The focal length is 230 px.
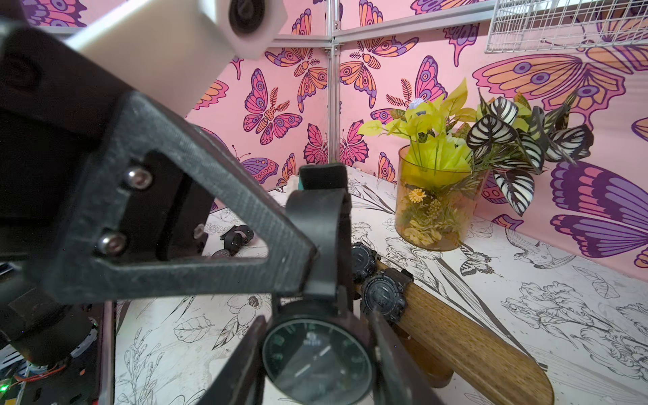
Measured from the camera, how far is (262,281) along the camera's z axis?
7.0 cm

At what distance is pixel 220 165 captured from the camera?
0.235 feet

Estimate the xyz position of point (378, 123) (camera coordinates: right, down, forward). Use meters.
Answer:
(0.104, -0.121, 0.392)

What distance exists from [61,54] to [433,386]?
376mm

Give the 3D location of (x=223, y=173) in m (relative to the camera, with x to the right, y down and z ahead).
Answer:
(-0.030, -0.007, 0.071)

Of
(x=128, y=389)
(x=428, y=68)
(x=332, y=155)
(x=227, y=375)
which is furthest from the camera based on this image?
(x=332, y=155)

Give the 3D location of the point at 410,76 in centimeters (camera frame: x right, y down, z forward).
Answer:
(24.9, -30.6, 61.1)

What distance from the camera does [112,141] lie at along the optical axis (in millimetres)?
71

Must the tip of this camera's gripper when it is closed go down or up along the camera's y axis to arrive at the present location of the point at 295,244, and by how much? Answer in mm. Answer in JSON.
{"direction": "up", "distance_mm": 37}

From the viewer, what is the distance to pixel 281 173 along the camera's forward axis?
2.696 ft

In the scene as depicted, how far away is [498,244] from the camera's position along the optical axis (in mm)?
465

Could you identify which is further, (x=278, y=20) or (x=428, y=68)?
(x=428, y=68)

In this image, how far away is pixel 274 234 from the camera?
71 mm

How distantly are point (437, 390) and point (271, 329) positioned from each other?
29.6 cm

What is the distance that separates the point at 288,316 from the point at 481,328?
258 millimetres

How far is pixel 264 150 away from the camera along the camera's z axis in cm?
75.1

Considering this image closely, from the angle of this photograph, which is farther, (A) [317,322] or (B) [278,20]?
(B) [278,20]

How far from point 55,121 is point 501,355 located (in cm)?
33.1

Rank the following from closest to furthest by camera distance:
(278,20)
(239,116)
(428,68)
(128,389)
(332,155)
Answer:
(278,20) → (128,389) → (428,68) → (239,116) → (332,155)

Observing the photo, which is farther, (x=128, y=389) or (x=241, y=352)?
(x=128, y=389)

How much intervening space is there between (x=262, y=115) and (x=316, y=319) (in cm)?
71.6

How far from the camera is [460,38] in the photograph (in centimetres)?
50.3

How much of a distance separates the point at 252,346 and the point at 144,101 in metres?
0.081

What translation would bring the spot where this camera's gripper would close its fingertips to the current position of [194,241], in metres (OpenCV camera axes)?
(-0.059, -0.032, 0.012)

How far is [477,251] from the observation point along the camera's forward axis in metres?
0.451

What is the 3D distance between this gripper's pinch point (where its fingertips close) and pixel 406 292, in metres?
0.218

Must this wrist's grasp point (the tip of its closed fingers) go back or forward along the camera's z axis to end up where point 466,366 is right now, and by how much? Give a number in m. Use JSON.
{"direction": "forward", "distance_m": 0.120}
